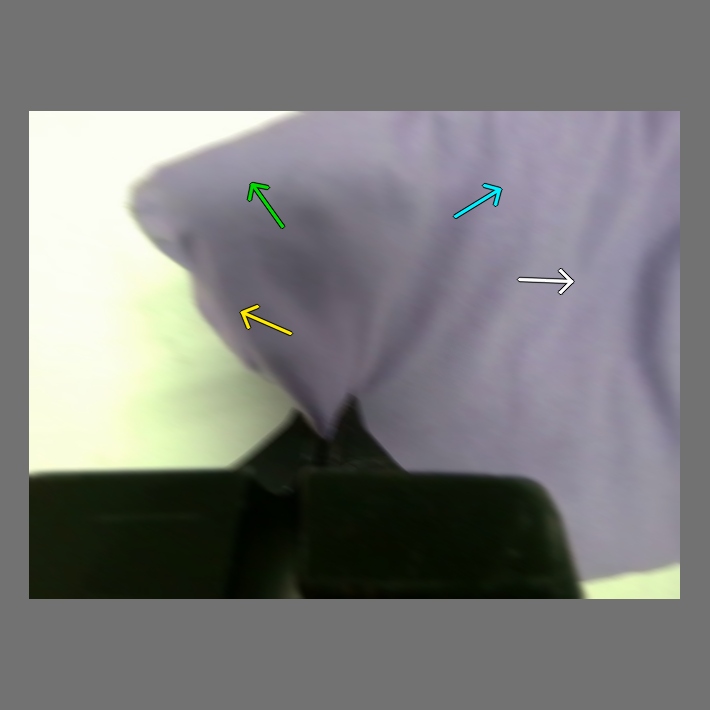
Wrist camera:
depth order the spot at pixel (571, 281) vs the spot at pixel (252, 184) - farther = The spot at pixel (571, 281)
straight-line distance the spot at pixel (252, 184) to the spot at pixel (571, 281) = 13.2 cm
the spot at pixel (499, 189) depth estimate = 14.9 cm
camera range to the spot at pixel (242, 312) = 15.3 cm
